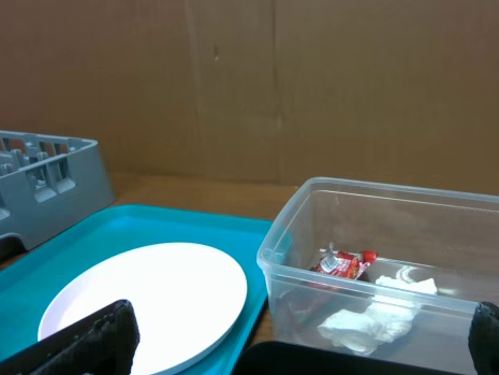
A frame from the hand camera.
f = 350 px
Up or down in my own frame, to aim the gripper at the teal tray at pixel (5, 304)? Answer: down
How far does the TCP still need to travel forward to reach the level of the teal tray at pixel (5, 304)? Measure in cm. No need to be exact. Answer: 20 cm
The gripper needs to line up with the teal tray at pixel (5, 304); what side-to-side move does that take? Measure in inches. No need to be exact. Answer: left by 12 in
